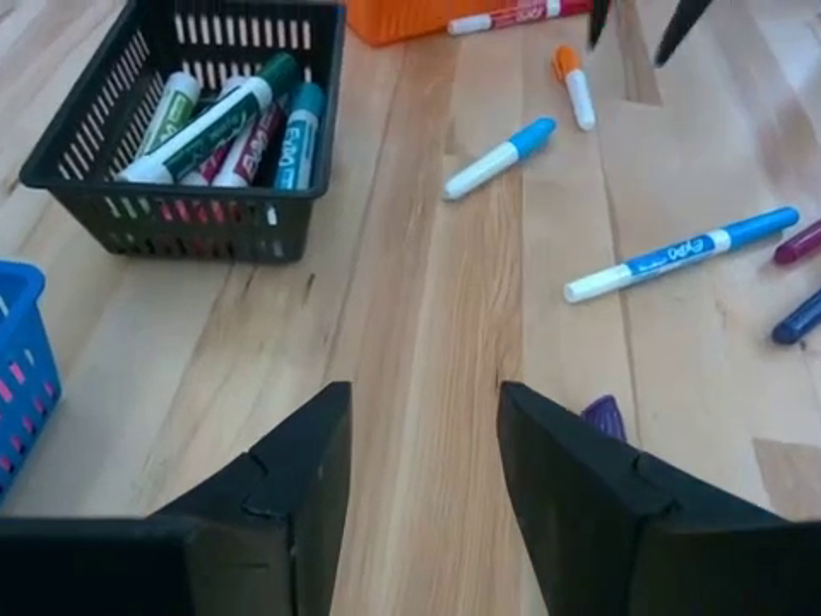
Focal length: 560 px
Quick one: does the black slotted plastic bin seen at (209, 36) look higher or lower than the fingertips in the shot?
higher
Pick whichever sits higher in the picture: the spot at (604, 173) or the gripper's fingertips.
the spot at (604, 173)
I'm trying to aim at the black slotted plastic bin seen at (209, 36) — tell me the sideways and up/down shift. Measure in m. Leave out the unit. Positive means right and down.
(-0.102, -0.094)
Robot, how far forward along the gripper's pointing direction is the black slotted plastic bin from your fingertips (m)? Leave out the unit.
0.233
